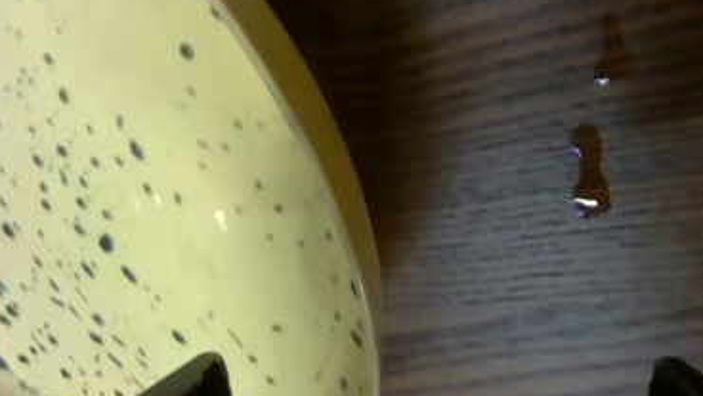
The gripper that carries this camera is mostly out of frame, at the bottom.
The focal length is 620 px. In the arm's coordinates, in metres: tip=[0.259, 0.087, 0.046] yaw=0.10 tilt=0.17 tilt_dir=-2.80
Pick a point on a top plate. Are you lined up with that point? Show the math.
Top plate: at (100, 222)
Where the gripper would land: (475, 214)
Error right in the picture ~ -0.084 m
Error up in the picture ~ -0.003 m
Picture right, in the arm's axes = (cos(yaw), sin(yaw)) = (cos(0.10), sin(0.10)) = (0.995, 0.100)
Picture up, in the arm's axes = (-sin(yaw), cos(yaw)) = (-0.100, 0.995)
Move = error right * picture right + error up * picture up = -0.084 * (0.995, 0.100) + (-0.003) * (-0.100, 0.995) = (-0.083, -0.011) m
Goal = tip + move = (0.259, 0.087) + (-0.083, -0.011) = (0.176, 0.076) m
Length of the move = sqrt((-0.083)**2 + (-0.011)**2) = 0.084 m
Lined up (within 0.02 m)? 0.084 >= 0.02, so no
